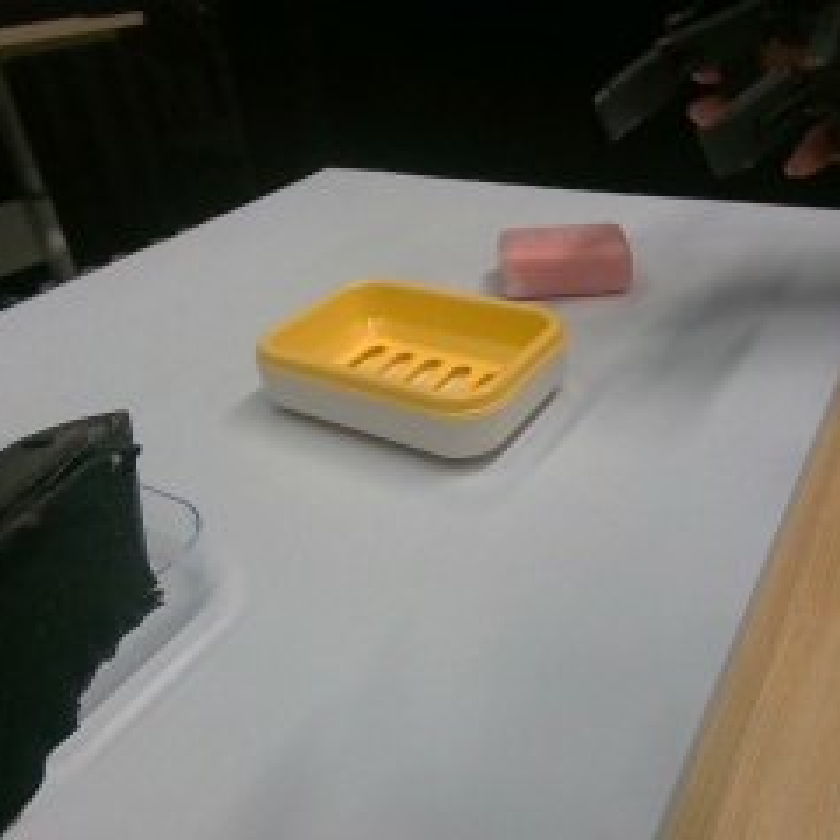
Input: Would pulling the soap bar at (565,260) to the right bring it closer to the centre of the photo?
Output: no
Input: With a close-up lens at one fixed working distance, which of the soap dish at (418,362) or the soap bar would take less scanning to image completely?
Output: the soap bar
Input: A puck slides from the soap bar horizontally toward the right border of the image. Will it go over the image's central vertical line?
Output: no
Input: To describe the soap bar compared to the soap dish at (418,362) in real life, which word is inaccurate, bigger or smaller?
Output: bigger
